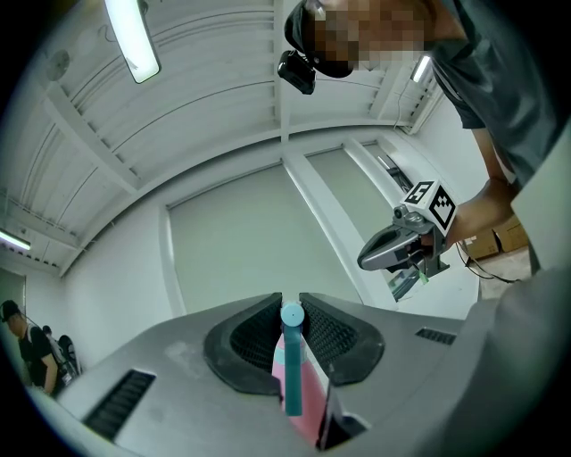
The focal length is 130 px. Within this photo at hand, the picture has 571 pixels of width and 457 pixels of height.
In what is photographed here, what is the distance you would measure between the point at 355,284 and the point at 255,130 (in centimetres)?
173.5

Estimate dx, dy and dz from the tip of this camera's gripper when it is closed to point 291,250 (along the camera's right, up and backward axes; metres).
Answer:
(0.026, -0.130, -1.041)

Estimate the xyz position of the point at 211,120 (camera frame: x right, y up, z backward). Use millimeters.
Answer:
(-707, 1005, -948)

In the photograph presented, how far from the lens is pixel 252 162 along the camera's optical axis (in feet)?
4.334

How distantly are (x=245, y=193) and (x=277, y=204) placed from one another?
353 millimetres

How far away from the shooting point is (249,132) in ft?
3.816

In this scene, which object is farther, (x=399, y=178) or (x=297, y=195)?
(x=399, y=178)

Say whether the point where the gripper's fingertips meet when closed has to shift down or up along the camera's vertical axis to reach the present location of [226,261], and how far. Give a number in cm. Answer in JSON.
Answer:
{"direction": "down", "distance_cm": 22.9}

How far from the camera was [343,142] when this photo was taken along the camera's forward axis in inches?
60.31

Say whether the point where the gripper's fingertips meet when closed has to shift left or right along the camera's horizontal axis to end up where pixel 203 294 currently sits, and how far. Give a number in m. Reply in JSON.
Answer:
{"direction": "left", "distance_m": 0.749}

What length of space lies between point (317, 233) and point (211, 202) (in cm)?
110.9

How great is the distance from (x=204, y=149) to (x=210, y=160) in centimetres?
14.8

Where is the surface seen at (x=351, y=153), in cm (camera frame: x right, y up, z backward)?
(84.6, 98.9, -153.4)

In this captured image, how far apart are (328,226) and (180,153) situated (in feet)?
5.371

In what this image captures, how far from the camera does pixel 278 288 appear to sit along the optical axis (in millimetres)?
1052

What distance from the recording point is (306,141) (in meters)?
1.357

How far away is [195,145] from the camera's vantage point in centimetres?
108.1

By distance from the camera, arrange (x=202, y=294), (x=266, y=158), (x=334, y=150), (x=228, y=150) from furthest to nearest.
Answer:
(x=334, y=150) → (x=266, y=158) → (x=228, y=150) → (x=202, y=294)

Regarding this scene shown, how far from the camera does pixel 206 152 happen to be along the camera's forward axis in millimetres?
1083

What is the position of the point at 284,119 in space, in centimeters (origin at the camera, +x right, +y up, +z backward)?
(-3.2, 109.2, -111.5)

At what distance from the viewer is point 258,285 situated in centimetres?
105.7

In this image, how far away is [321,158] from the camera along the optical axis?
1.504m

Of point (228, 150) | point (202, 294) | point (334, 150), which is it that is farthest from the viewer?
point (334, 150)

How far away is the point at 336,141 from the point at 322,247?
4.472 ft

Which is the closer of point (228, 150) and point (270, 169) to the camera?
point (228, 150)

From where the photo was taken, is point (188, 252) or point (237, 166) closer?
point (188, 252)

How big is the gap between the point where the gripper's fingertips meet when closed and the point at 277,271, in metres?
1.033
